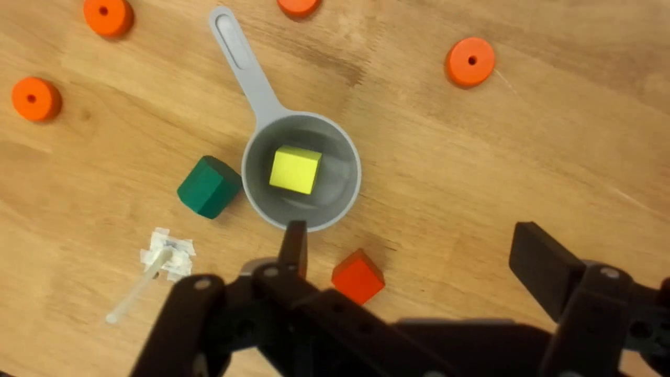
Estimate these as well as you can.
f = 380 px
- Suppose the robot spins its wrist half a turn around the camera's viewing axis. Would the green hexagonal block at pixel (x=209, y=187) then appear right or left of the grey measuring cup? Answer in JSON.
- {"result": "right"}
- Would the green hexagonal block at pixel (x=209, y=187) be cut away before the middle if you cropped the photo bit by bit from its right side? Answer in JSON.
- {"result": "no"}
